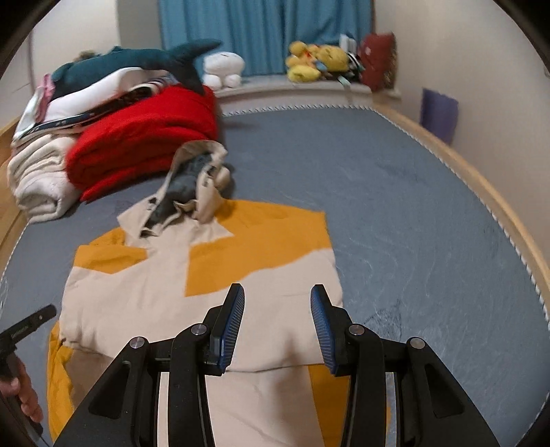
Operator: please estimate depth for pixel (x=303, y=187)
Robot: 47.8 cm.
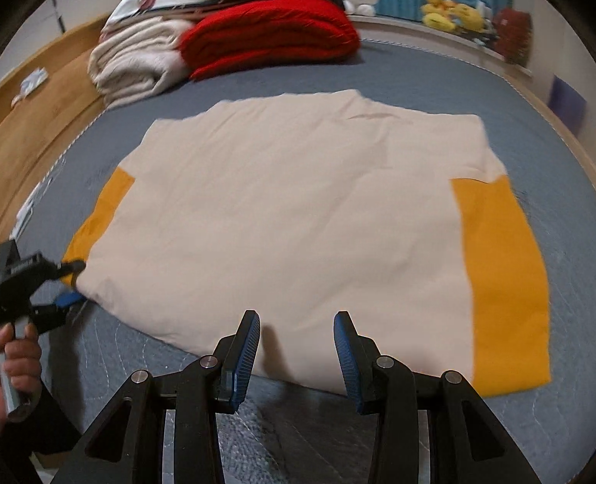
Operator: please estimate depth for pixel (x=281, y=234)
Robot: 19.6 cm.
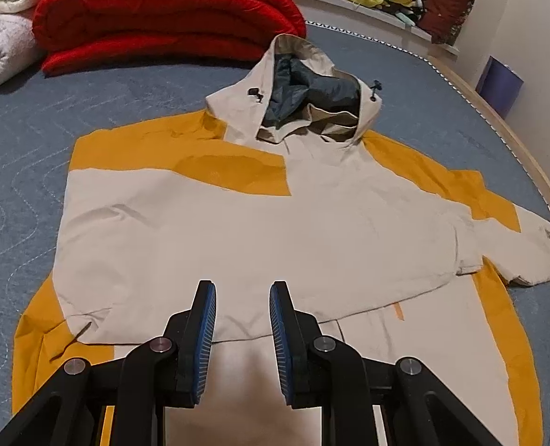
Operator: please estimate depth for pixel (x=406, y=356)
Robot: 24.4 cm.
